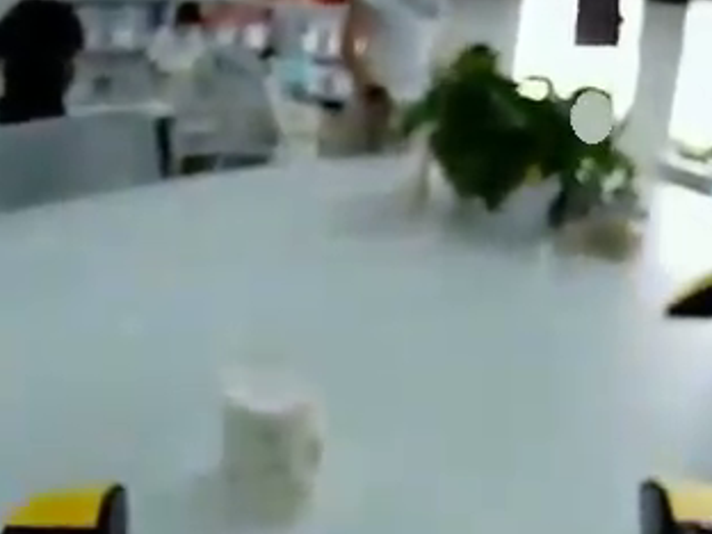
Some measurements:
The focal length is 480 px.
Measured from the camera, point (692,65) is 393.8 centimeters away.
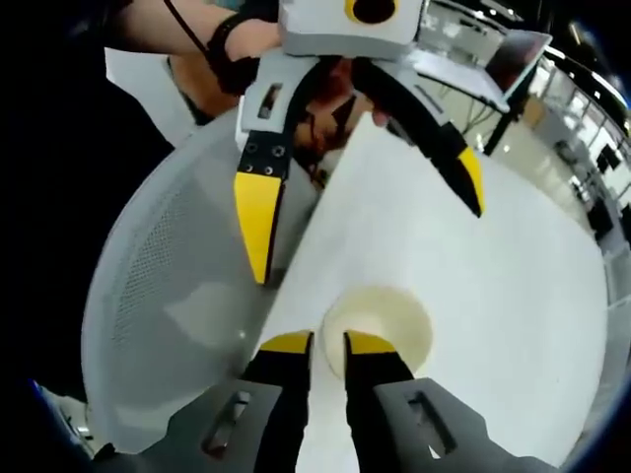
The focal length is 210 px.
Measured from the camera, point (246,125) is 8.8 centimeters away.
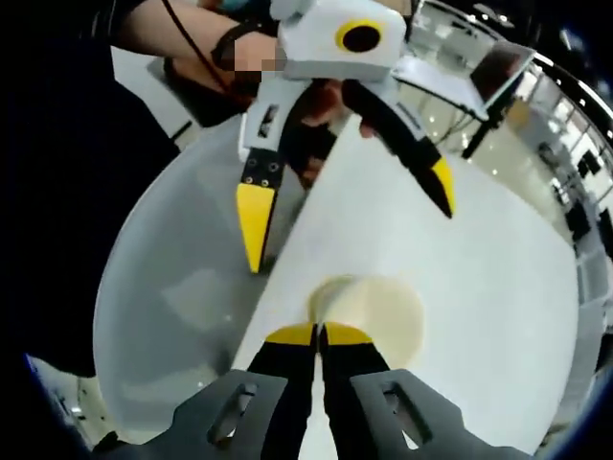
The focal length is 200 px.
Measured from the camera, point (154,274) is 16.3 centimeters away.
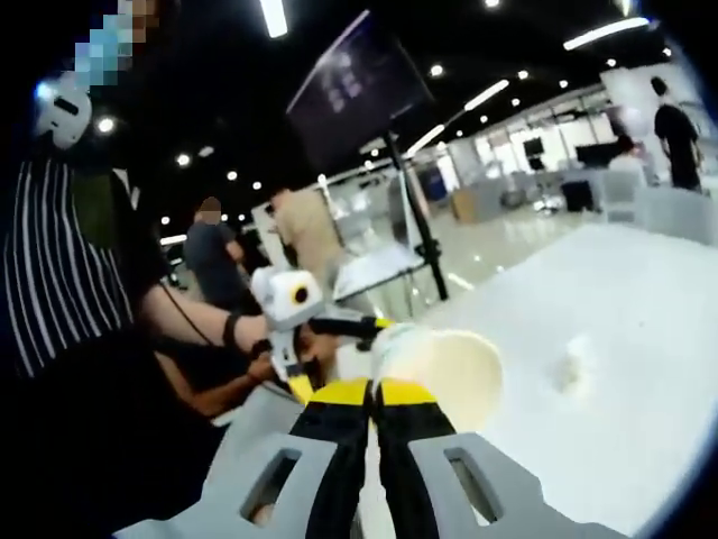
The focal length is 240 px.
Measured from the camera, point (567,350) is 31.7 centimeters away.
